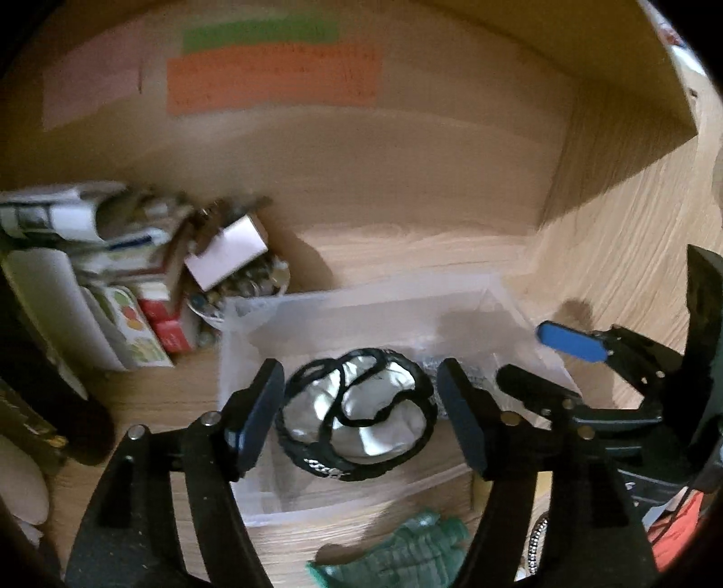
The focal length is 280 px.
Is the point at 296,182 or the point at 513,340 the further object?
the point at 296,182

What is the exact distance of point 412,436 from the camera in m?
0.18

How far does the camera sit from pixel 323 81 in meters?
0.20

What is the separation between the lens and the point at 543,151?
302 millimetres

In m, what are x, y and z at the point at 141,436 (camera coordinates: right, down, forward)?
(-0.073, 0.048, 0.062)

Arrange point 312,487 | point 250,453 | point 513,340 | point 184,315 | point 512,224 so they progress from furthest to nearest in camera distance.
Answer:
point 512,224
point 513,340
point 184,315
point 312,487
point 250,453

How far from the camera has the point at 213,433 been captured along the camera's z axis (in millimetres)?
70

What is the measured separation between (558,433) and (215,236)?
24.4cm

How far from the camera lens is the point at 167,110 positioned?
6.42 inches

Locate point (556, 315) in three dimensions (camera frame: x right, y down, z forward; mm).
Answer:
(298, 34, 341)

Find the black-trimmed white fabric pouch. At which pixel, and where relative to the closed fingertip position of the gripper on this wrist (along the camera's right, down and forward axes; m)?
(356, 418), offset (-0.001, 0.052, 0.048)

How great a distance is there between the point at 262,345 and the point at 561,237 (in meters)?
0.44

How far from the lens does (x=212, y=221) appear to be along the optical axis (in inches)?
7.66

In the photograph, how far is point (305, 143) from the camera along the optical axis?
0.768 ft

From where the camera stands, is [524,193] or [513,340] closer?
[513,340]

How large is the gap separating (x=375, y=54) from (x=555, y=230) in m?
0.36

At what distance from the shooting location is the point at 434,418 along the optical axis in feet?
0.60

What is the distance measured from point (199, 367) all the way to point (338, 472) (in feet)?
0.54

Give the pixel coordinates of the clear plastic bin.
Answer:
[261,494]
